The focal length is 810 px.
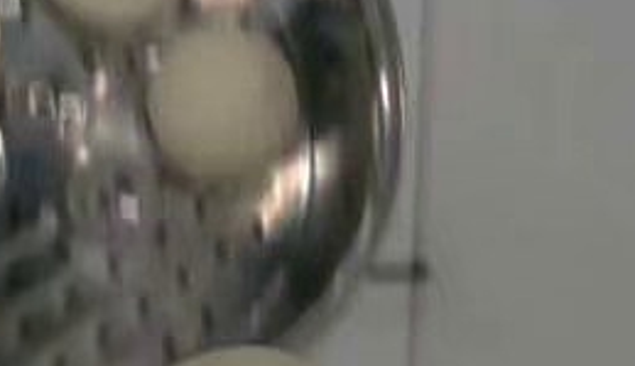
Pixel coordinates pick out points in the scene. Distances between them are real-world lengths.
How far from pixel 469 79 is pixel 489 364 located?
0.23 meters

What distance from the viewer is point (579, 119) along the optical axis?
560 millimetres

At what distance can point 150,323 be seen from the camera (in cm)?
36.3

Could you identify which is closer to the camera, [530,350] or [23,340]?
[23,340]

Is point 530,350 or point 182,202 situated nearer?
point 182,202

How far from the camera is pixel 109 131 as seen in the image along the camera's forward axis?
375 millimetres

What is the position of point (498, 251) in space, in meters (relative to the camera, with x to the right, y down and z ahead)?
(0.125, 0.049, 0.584)

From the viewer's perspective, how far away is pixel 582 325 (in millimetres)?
505

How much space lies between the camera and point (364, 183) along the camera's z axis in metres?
0.37

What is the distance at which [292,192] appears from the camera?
1.320 feet

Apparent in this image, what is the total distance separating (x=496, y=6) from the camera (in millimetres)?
652

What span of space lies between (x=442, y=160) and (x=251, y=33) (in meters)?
0.31

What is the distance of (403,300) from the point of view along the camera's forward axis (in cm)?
62.2

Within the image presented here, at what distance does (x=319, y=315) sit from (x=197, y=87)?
0.11 metres

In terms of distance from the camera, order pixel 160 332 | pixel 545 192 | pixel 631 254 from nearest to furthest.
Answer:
pixel 160 332 < pixel 631 254 < pixel 545 192

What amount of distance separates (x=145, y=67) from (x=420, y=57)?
1.130 feet

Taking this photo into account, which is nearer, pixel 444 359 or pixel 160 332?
pixel 160 332

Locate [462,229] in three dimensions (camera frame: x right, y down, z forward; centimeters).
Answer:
(10.6, 3.6, 62.3)

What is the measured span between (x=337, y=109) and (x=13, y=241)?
0.527 ft

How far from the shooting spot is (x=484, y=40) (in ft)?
2.15

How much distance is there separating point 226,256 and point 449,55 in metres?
0.36

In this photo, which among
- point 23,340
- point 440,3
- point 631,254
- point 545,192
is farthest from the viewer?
point 440,3

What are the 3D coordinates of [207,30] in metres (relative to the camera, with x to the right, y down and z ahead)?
(-0.051, -0.068, 0.375)
